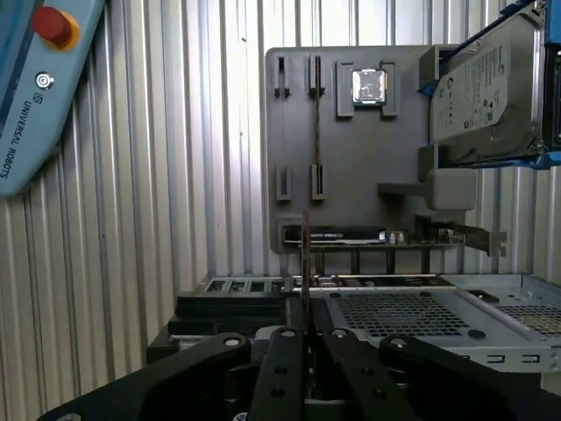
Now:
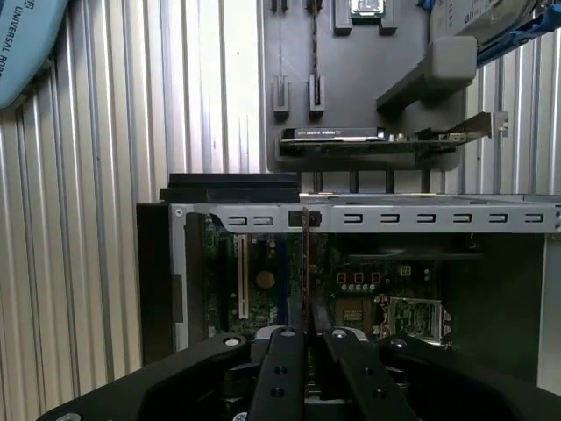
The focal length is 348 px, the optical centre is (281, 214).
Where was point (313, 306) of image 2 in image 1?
on the gripper
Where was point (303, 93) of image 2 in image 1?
[306, 179]
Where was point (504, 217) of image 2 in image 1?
[501, 358]
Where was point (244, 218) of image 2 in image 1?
hidden
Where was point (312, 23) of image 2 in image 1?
[315, 110]
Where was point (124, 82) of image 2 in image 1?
[128, 165]
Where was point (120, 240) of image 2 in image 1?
[126, 317]
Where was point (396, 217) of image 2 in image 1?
hidden
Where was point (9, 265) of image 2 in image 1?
[16, 340]
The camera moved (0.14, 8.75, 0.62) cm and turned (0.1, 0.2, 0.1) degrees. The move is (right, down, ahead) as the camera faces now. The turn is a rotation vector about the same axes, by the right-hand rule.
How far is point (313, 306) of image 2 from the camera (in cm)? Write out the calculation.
Same point in image 1: it moves with the camera, so can't triangulate
Depth by eye ≈ 15.7 cm
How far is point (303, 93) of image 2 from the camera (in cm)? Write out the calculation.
Same point in image 1: (306, 179)
Lens distortion: small
Corrected for the turn = (306, 179) rotated by (-0.1, -0.2, -0.1) degrees = (305, 180)
Parallax in y = 180 - 93 = 87 px
Pixels from centre = 180 - 214 = -34 px
Depth = (focal length · move down - pixels from centre · move ahead) / parallax = (348 · 8.75 - (-34) · 0.62) / 87 = (3045 - (-21.08)) / 87 = 3066.08 / 87 = 35.2 cm
